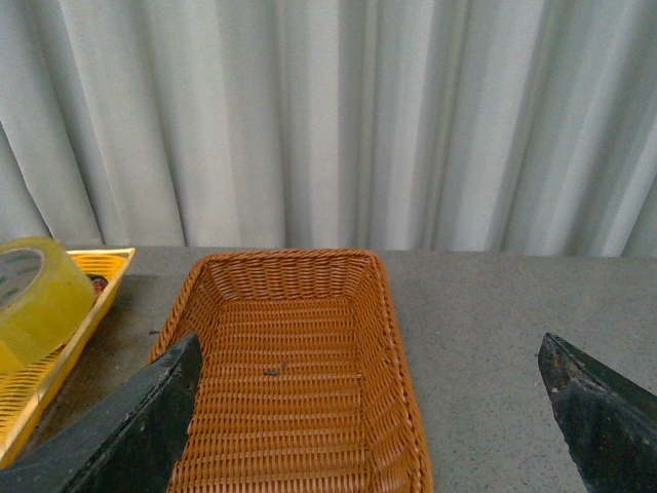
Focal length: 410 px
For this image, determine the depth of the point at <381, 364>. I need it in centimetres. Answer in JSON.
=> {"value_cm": 40.5}
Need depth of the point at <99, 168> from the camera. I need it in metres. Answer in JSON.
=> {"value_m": 0.635}
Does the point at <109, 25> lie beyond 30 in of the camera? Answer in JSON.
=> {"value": false}
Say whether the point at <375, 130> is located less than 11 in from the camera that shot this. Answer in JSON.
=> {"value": false}
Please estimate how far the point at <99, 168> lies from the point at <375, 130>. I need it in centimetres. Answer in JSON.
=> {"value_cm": 43.5}
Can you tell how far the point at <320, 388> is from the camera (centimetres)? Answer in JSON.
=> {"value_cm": 42.4}
